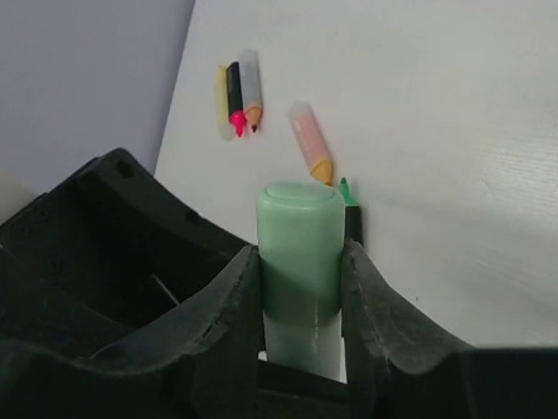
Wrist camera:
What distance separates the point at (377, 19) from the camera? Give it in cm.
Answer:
41.1 cm.
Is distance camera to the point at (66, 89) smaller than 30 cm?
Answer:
No
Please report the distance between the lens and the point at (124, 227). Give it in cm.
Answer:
Roughly 19.3 cm from the viewpoint.
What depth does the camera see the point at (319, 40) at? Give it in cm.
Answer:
It's about 47.1 cm away.
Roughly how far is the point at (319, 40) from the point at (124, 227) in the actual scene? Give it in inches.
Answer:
Looks like 13.4 in.
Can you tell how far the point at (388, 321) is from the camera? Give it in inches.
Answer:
Approximately 3.4 in.
